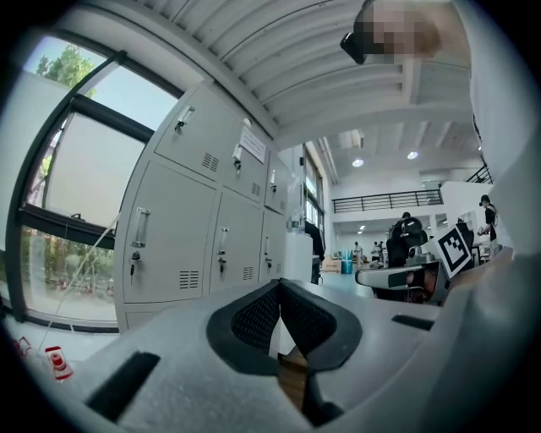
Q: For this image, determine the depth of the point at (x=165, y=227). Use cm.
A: About 32.5 centimeters.
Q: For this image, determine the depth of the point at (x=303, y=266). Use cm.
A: About 104.0 centimeters.
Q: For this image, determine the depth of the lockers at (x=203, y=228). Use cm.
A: About 43.6 centimeters.
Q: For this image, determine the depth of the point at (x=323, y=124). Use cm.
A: About 137.5 centimeters.
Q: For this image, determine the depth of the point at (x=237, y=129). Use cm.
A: About 60.7 centimeters.
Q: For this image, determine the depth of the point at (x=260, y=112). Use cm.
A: About 139.9 centimeters.
